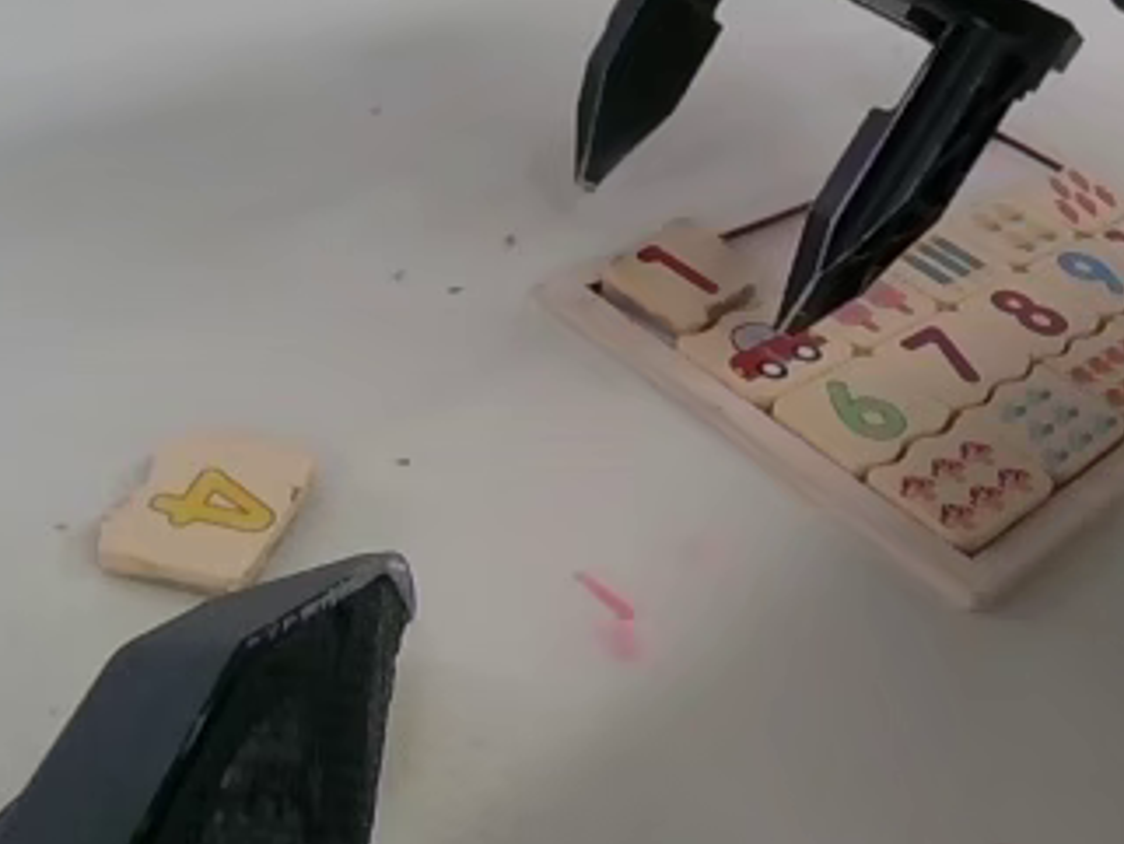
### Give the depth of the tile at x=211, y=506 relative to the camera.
239 mm

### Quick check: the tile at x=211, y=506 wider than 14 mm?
yep

